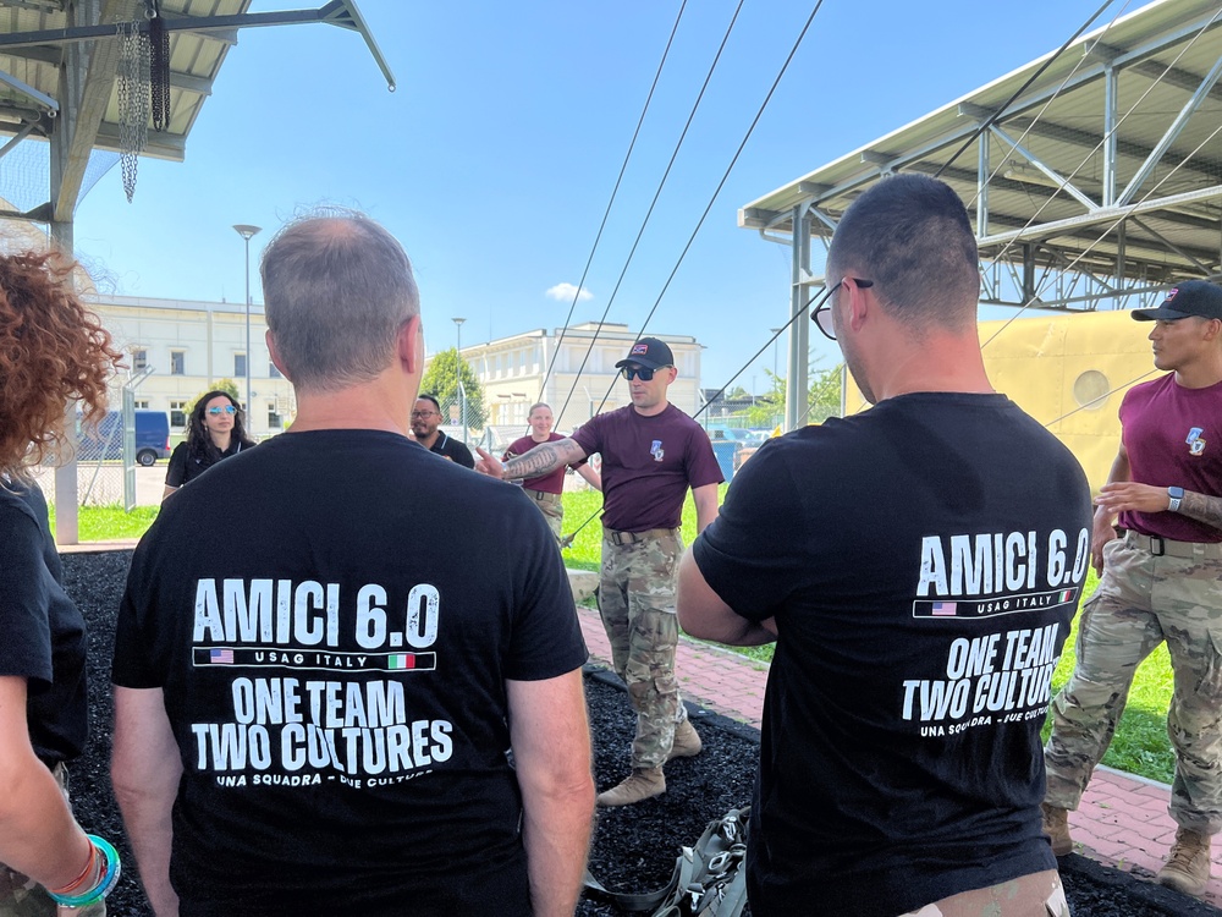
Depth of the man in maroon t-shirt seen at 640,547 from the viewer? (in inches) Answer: ~160 in.
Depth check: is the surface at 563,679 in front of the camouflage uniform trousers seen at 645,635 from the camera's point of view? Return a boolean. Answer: True
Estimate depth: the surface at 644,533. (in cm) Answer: ~406 cm.
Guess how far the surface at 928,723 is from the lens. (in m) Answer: ~2.04 m.
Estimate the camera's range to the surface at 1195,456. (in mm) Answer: ~3296 mm.
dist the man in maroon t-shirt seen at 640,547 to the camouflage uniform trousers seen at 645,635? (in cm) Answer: ~34 cm.
